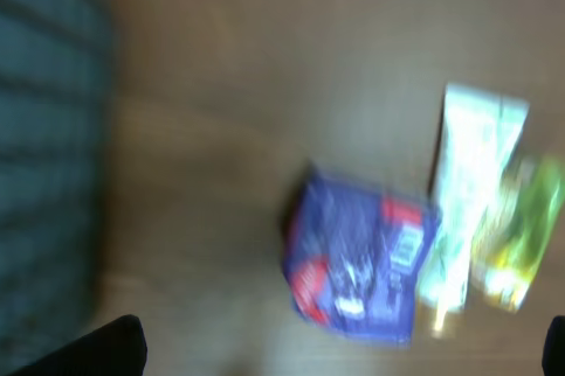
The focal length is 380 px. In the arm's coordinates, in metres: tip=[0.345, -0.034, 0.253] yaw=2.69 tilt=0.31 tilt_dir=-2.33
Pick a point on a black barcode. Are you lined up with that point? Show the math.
Black barcode: at (407, 246)
Where the gripper would land: (310, 203)
Gap right in the image ≈ 0.080 m
Gap up in the image ≈ -0.037 m
Image right, in the arm's axes = (cos(yaw), sin(yaw)) = (cos(2.69), sin(2.69)) = (-0.900, 0.436)
Image up, in the arm's axes = (-sin(yaw), cos(yaw)) = (-0.436, -0.900)
Move = gap right × image right + gap up × image up = 0.080 × (-0.900, 0.436) + (-0.037) × (-0.436, -0.900) = (-0.056, 0.068) m
Target = tip + move = (0.345, -0.034) + (-0.056, 0.068) = (0.289, 0.034) m
Distance to move = √((-0.056)² + 0.068²) = 0.088 m
Lined up (within 0.02 m)? 0.088 ≥ 0.02, so no
